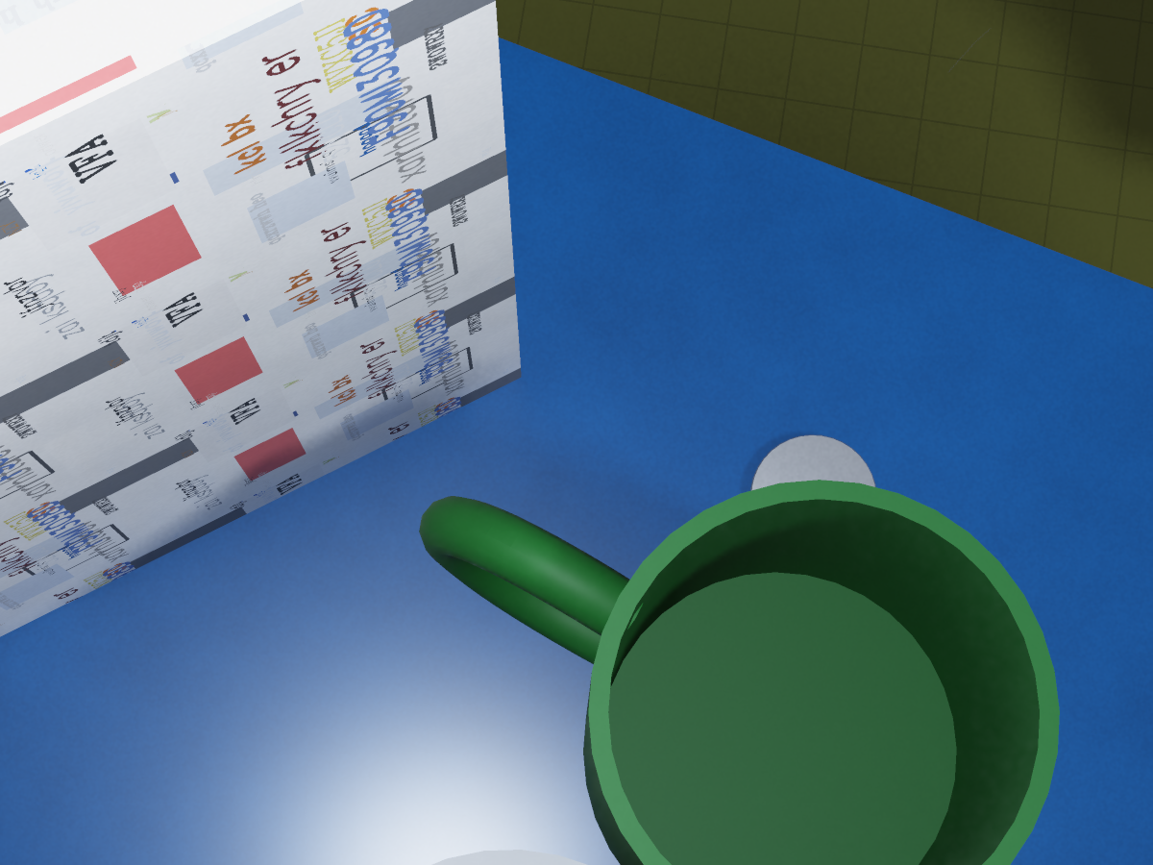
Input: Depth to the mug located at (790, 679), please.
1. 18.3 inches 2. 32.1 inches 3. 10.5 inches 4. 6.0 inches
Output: 1
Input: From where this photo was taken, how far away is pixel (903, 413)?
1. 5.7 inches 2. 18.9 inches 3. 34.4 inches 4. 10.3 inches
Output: 2
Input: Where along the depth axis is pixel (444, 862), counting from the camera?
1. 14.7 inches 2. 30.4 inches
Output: 1
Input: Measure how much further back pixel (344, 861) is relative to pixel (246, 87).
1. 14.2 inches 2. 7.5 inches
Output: 2
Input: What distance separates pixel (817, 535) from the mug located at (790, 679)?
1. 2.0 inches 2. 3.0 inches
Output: 1
